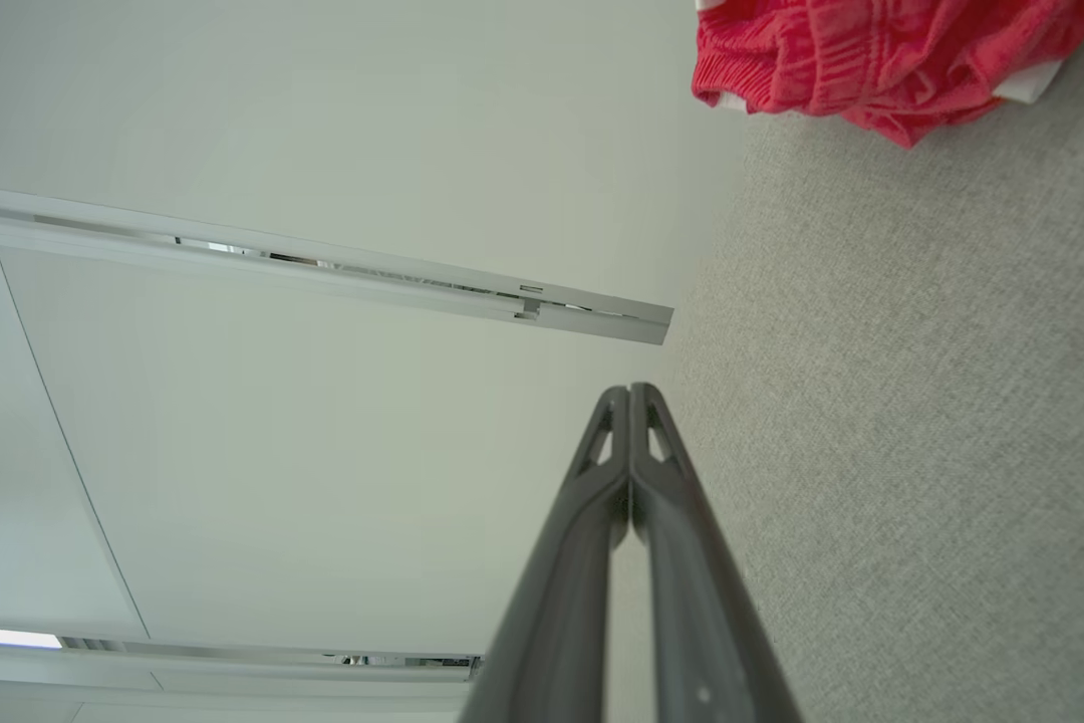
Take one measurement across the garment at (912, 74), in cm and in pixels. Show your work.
Real size ≈ 11.9 cm
Edges: (693, 74), (1055, 74)
Size in the image = 1055 - 693 = 362 px
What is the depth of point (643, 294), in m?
0.802
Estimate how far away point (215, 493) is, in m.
0.959
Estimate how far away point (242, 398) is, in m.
0.849
